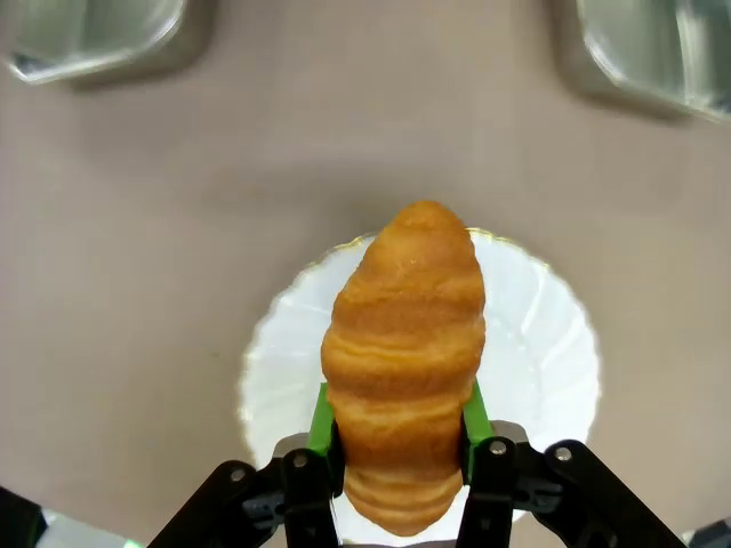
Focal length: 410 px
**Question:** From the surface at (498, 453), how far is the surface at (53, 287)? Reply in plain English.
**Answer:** Somewhere around 29.2cm.

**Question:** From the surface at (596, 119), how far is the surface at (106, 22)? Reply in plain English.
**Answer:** Somewhere around 32.1cm.

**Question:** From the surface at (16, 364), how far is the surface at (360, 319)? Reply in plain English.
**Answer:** Somewhere around 31.7cm.

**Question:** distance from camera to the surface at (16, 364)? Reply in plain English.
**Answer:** Somewhere near 24.7cm.

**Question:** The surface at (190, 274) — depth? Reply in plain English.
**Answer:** That's 23.2cm.

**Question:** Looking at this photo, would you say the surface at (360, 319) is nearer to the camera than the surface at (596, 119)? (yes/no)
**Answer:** Yes

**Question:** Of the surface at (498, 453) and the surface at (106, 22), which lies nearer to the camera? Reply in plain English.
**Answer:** The surface at (498, 453) is the nearer one.

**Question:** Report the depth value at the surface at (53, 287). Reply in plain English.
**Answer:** About 23.4cm.

